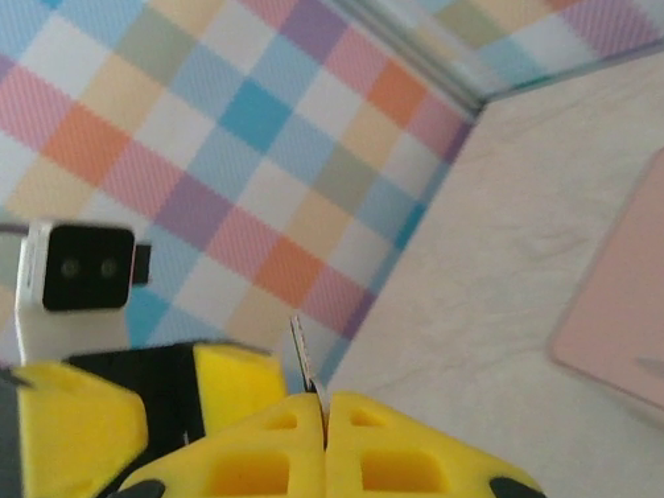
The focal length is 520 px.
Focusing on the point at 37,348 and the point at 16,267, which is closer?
the point at 37,348

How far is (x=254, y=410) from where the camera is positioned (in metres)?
0.22

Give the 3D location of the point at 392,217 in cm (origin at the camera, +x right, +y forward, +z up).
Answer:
(10.2, 88.2, 5.4)

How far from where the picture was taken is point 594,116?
1.961 ft

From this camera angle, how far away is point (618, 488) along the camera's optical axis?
0.36 metres

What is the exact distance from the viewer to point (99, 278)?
23.5cm

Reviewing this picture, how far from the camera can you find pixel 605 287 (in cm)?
35.0

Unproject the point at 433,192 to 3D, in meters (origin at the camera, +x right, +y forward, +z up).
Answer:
(0.177, 0.906, 0.100)

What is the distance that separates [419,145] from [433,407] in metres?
0.48

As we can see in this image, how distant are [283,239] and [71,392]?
2.153 feet

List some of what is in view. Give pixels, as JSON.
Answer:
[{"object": "thin silvery key", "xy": [305, 365]}]

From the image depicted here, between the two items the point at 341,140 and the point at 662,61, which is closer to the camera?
the point at 662,61

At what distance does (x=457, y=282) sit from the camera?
2.118ft

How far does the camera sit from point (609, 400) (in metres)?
0.40

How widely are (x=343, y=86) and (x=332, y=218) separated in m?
0.22

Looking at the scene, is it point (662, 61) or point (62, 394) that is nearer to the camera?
point (62, 394)

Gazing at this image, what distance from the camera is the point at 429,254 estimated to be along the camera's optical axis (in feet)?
2.42

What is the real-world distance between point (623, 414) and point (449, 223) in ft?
1.27
